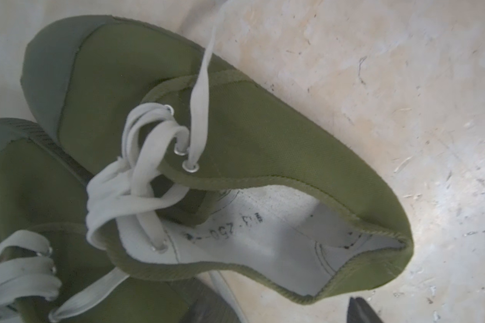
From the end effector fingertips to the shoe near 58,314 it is 0.133 m.
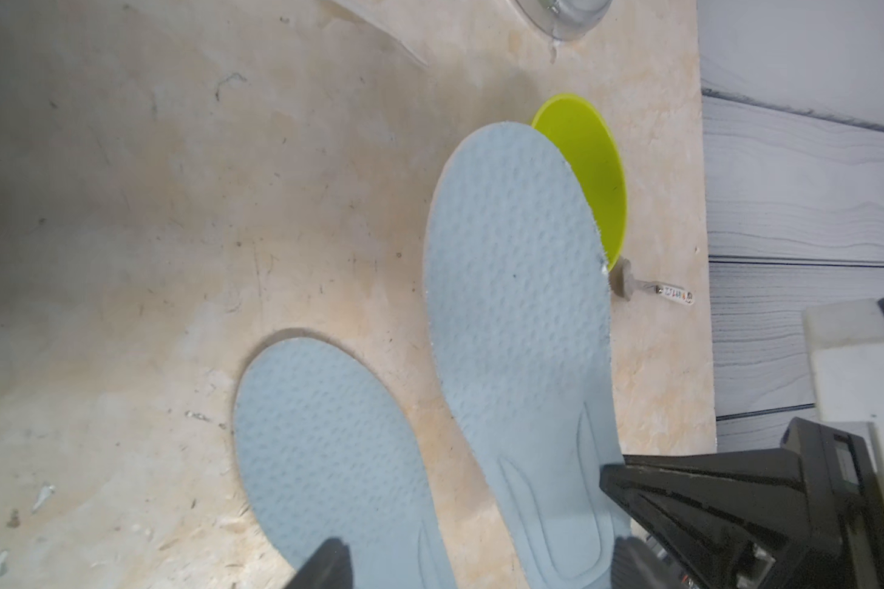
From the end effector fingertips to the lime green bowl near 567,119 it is 0.260 m.
